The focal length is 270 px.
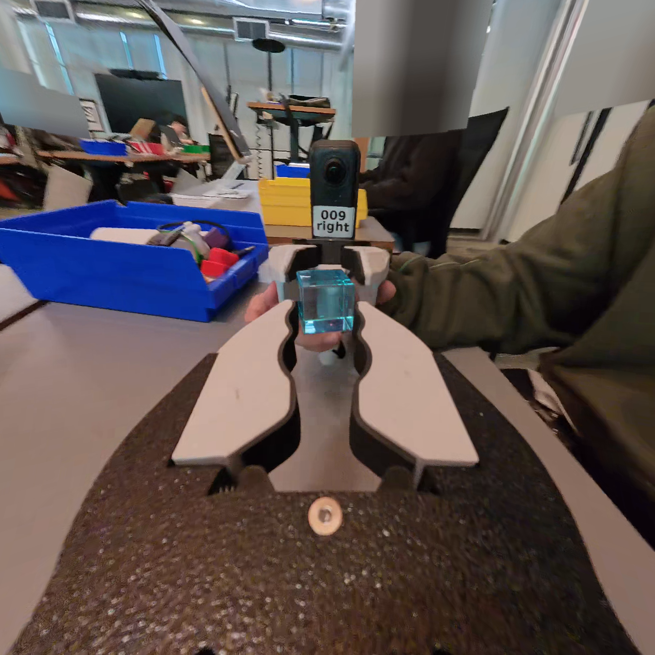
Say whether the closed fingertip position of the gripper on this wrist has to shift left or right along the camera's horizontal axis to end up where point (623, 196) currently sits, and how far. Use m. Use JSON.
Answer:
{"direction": "right", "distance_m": 0.286}

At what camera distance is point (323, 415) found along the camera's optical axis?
0.816 ft

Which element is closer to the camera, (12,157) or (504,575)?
(504,575)

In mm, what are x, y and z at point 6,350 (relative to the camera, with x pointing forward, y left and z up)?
(298, 349, -25)

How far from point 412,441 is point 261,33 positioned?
7342 millimetres

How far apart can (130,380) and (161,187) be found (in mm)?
4224

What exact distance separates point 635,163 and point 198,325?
0.493 meters

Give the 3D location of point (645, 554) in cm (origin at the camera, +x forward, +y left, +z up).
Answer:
(17.2, -19.9, -14.2)

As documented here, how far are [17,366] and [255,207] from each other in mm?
844

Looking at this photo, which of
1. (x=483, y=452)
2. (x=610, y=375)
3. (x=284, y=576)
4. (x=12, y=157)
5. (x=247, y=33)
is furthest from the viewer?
(x=247, y=33)

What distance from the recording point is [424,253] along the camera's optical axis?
45.66 inches

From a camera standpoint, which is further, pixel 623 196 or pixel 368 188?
pixel 368 188

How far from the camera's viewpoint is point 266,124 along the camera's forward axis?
8.875 feet

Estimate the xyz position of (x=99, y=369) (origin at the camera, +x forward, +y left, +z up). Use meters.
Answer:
(0.281, 0.233, -0.043)

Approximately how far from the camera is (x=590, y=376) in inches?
10.73

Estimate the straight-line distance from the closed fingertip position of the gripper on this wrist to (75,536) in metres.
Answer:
0.114

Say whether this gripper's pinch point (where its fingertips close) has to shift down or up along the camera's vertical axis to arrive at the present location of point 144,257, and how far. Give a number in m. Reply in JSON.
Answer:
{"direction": "up", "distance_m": 0.068}

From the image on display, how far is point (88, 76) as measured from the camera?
187.75 inches

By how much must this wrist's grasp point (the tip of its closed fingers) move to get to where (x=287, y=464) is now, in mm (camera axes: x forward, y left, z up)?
(65, 30, -115)

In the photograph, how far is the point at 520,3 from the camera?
2.719 meters

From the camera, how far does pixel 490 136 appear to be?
91.6 cm

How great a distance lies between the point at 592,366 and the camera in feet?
0.918

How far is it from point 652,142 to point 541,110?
3874 millimetres

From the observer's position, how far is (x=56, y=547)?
0.159 m

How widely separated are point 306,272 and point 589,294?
351mm

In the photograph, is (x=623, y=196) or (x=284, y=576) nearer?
(x=284, y=576)

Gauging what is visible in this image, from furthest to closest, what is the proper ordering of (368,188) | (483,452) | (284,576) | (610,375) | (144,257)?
1. (368,188)
2. (144,257)
3. (610,375)
4. (483,452)
5. (284,576)
